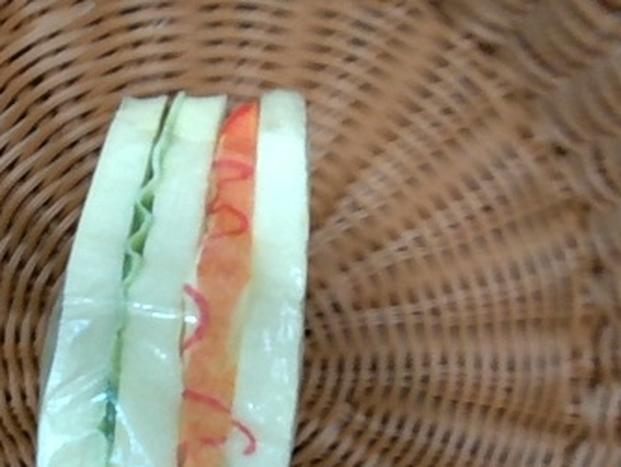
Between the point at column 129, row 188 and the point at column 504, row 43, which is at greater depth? the point at column 504, row 43
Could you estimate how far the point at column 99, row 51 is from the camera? ~19.7 centimetres
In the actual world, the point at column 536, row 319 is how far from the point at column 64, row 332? ~13.9 centimetres
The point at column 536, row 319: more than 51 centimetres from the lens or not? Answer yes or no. no
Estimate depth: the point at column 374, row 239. ~20.9 centimetres
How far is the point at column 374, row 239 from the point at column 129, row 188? ~8.4 centimetres
